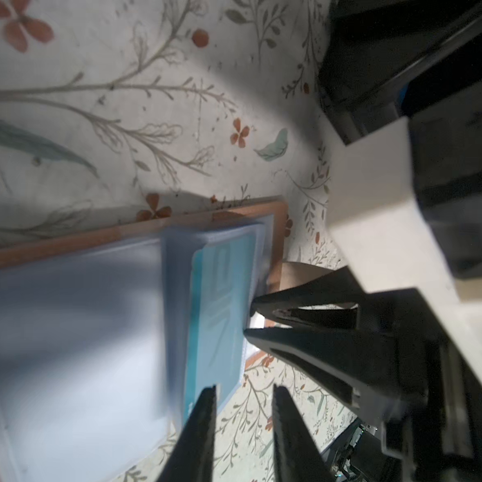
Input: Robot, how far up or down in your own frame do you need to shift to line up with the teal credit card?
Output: 2.4 cm up.
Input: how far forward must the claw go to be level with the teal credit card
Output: 4.4 cm.
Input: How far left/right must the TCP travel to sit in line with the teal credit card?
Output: 0.9 cm to the left.
